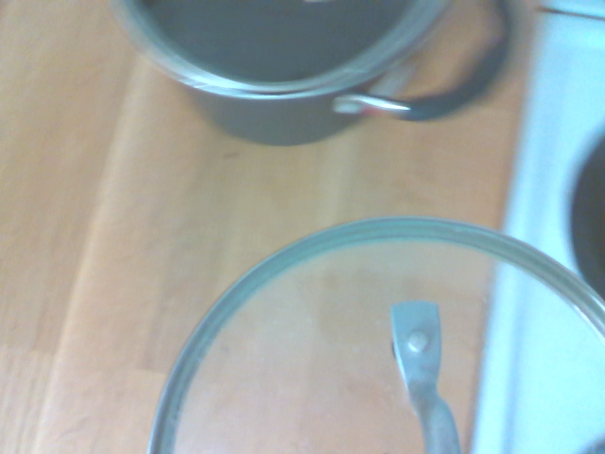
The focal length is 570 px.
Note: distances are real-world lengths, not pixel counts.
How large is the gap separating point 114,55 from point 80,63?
0.078ft

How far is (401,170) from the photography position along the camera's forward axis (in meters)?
0.370

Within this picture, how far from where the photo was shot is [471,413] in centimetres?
34.1

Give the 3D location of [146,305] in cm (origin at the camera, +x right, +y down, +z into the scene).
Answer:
(-9.8, 5.3, 35.9)

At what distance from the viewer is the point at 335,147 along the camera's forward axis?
0.375 meters

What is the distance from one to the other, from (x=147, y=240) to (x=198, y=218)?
35mm

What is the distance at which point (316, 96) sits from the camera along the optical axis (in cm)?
31.5

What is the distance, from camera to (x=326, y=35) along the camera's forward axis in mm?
377

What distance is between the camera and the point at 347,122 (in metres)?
0.369

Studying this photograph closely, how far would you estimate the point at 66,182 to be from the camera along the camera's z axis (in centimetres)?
37.6

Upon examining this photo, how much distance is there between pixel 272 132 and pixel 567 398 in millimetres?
238

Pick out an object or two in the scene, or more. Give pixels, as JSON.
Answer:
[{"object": "lid", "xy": [312, 331]}]

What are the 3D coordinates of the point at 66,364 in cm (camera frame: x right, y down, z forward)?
(-14.5, 8.8, 35.4)

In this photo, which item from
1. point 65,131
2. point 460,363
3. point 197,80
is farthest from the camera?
point 65,131

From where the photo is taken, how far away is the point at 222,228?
36.7 centimetres

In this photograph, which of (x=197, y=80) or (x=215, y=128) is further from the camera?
(x=215, y=128)

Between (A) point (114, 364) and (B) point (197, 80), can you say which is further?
(A) point (114, 364)

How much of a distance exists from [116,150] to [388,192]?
0.592 feet
